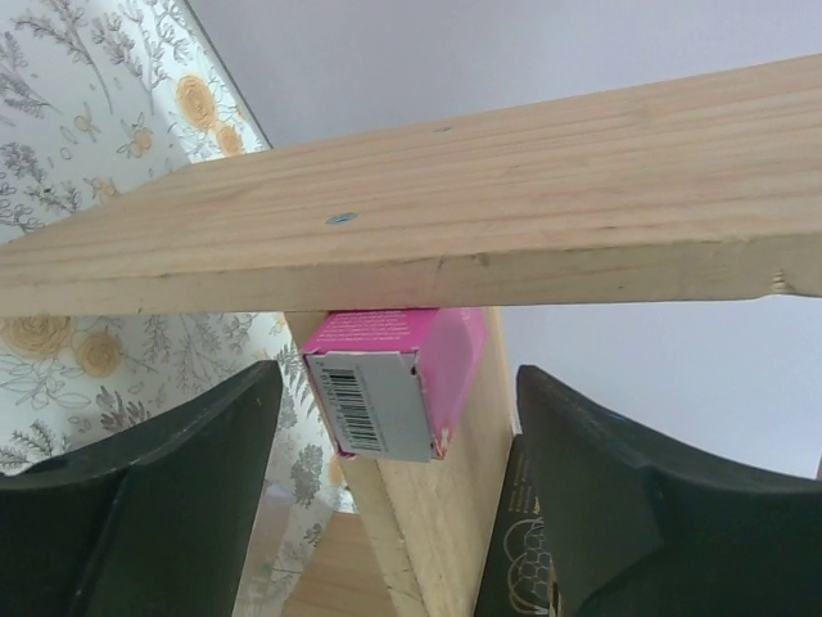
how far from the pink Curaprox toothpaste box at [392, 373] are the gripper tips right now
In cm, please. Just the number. 3.0
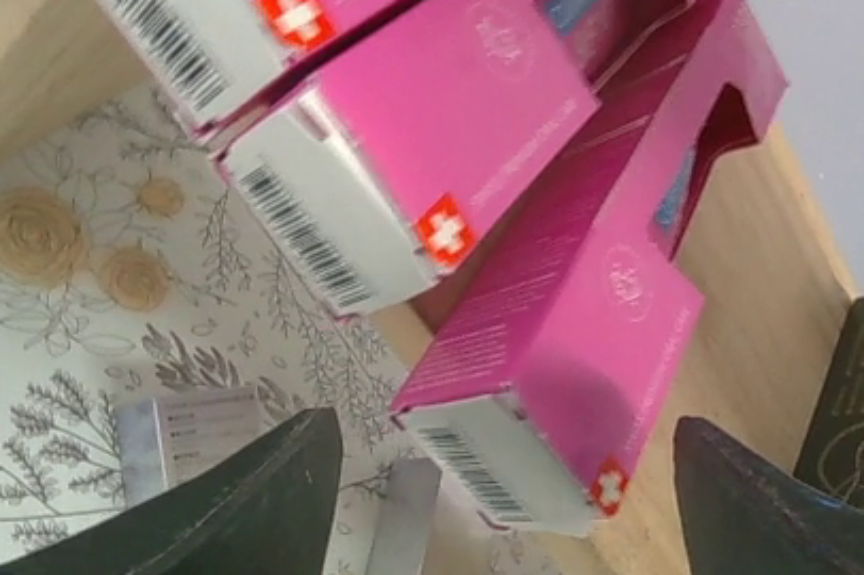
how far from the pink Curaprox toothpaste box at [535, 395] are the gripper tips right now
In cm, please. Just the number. 1.4
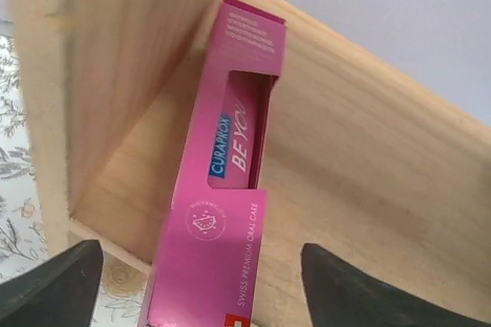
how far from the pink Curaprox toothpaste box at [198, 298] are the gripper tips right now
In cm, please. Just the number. 1.8
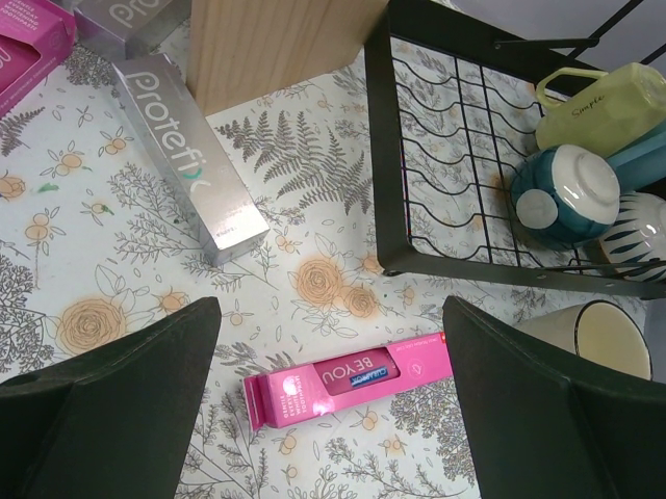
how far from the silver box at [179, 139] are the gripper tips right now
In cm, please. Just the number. 21.9
